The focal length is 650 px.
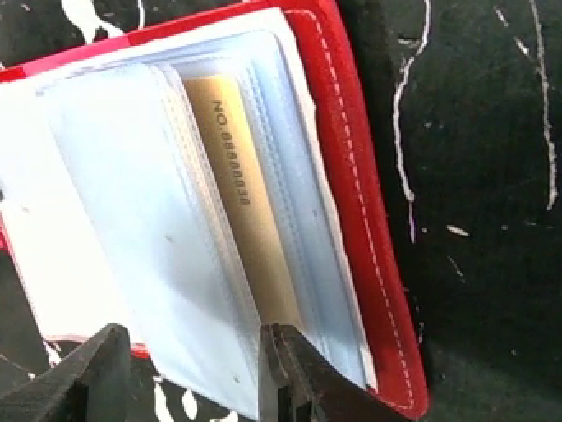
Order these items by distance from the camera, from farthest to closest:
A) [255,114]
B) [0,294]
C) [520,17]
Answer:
[0,294], [255,114], [520,17]

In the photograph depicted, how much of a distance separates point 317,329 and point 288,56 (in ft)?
0.211

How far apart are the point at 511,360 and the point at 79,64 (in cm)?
12.7

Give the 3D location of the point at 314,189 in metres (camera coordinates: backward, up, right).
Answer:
(-0.137, 0.004, 0.007)

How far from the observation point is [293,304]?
6.02 inches

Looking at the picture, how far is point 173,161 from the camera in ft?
0.453

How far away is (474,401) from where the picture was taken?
15.7 cm

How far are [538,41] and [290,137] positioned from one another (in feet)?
0.156

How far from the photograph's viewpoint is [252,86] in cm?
13.2

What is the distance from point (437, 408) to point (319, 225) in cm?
6.1

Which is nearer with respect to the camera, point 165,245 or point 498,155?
point 498,155

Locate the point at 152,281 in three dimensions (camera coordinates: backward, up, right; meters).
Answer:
(-0.165, -0.018, -0.034)

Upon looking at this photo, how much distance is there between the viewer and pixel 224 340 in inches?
6.35

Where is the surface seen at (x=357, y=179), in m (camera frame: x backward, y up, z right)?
(-0.135, 0.006, 0.015)

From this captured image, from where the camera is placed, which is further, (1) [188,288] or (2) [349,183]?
(1) [188,288]

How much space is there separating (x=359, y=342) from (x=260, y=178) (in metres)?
0.046

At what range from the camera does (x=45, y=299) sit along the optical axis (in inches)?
9.03

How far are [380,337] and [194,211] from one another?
5.2 cm

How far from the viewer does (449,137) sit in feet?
0.423

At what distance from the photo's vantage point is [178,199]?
14.4 cm

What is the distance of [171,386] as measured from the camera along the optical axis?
0.753 feet

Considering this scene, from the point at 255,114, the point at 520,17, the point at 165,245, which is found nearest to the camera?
the point at 520,17
